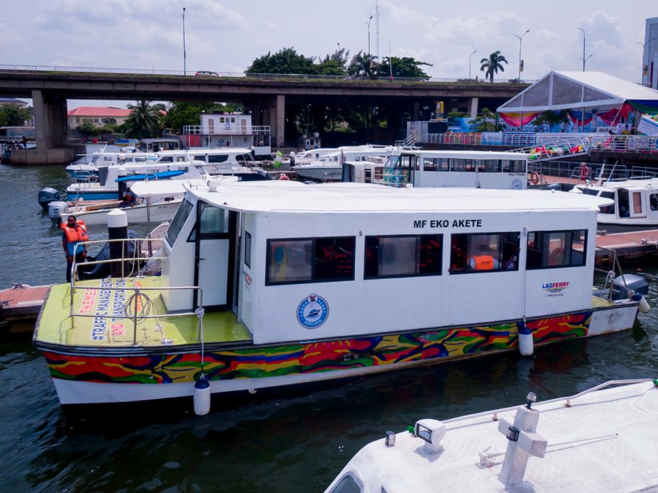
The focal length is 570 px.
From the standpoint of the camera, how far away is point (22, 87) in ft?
194

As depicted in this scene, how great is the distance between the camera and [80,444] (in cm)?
852

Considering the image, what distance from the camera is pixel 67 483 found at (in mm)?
7770

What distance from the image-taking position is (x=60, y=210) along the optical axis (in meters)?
27.2

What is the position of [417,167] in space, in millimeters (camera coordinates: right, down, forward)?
(4071, -3629, 26183)

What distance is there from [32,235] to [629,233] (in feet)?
83.3

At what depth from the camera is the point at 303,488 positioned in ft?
25.4

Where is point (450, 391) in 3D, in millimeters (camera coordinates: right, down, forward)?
(2170, 2592, 10208)

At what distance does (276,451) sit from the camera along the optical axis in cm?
849

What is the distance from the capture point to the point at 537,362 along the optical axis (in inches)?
446

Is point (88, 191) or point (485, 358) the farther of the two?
point (88, 191)

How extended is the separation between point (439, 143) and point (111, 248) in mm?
44682

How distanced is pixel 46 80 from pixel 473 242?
200 feet

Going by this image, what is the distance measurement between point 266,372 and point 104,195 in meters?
25.9

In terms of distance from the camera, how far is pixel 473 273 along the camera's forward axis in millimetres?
10559

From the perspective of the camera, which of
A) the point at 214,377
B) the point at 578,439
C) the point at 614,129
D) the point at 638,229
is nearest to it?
the point at 578,439

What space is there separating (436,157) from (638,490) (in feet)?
72.8

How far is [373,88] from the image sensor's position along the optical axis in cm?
6749

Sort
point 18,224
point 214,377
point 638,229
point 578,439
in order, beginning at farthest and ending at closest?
point 18,224
point 638,229
point 214,377
point 578,439

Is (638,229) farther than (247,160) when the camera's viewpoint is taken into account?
No

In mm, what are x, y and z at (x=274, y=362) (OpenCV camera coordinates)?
(-887, 1904, 9345)

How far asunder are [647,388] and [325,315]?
4833 mm

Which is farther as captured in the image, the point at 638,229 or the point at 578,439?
the point at 638,229
